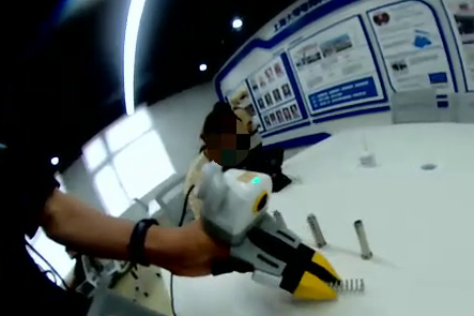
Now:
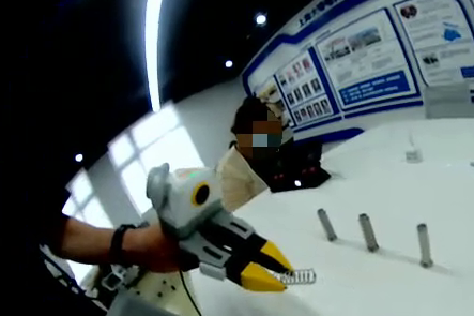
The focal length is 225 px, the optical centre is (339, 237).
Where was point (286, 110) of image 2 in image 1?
[256, 115]
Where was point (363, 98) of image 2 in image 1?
[331, 103]
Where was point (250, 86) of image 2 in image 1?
[223, 90]
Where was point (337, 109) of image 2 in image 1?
[306, 114]
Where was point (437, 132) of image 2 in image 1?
[396, 137]
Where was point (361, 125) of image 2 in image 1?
[328, 130]
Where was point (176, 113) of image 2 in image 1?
[148, 116]
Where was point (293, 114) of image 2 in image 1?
[263, 118]
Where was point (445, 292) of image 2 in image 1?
[381, 281]
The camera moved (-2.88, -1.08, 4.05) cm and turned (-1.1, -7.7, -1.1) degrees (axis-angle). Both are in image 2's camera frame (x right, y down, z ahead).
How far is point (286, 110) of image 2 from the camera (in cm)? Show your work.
Same point in image 1: (256, 115)
Lens distortion: too large to triangulate
Estimated depth ≈ 332.5 cm
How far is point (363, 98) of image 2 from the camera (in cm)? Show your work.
Same point in image 1: (331, 103)
Lens distortion: too large to triangulate
Estimated depth ≈ 230.1 cm
